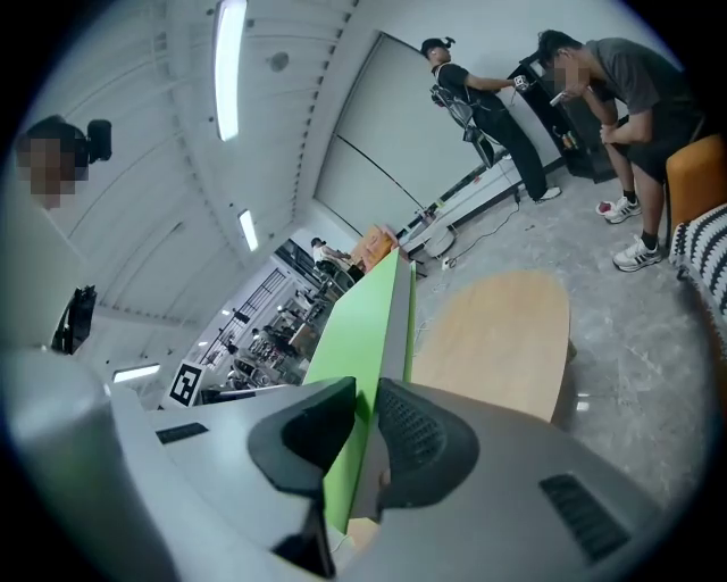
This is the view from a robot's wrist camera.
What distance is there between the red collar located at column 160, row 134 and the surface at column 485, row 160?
I can't find the red collar in this picture.
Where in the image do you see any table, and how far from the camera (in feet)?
column 500, row 342, 1.5 ft
